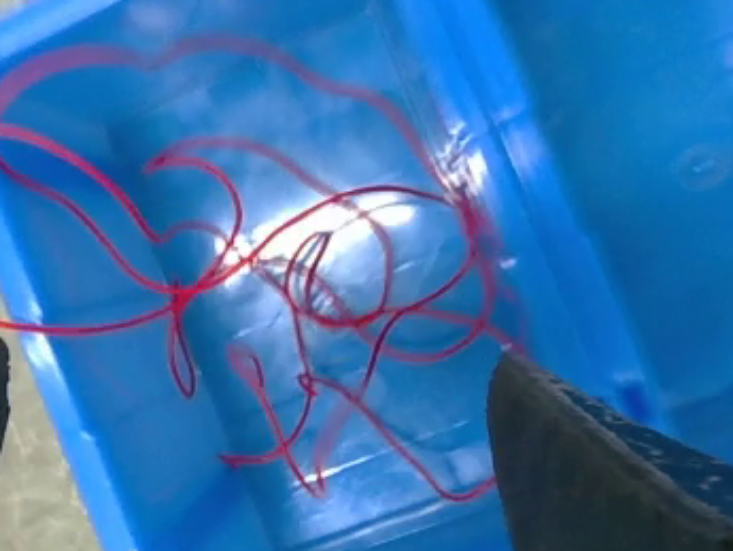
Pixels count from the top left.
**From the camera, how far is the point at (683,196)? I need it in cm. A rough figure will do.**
The point at (683,196) sits about 33 cm away.

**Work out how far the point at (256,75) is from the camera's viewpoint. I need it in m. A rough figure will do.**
Somewhere near 0.34 m.

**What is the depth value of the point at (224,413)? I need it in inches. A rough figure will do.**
I'd estimate 14 in.

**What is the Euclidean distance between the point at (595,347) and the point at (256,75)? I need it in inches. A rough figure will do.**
Somewhere around 7 in.

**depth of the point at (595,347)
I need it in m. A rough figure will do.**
I'd estimate 0.23 m.

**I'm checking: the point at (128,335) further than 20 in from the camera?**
no

